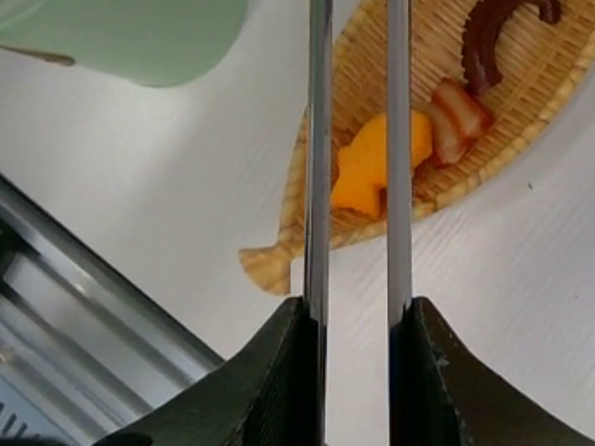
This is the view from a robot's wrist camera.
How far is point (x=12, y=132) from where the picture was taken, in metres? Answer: Roughly 0.438 metres.
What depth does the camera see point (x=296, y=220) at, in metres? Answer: I'd say 0.327 metres.
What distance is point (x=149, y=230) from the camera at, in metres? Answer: The camera is 0.407 metres from point (x=149, y=230).
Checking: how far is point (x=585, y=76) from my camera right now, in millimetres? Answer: Maybe 321 millimetres.
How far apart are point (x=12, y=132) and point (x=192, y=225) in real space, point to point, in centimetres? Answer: 13.5 centimetres
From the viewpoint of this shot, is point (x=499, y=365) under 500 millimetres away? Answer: Yes
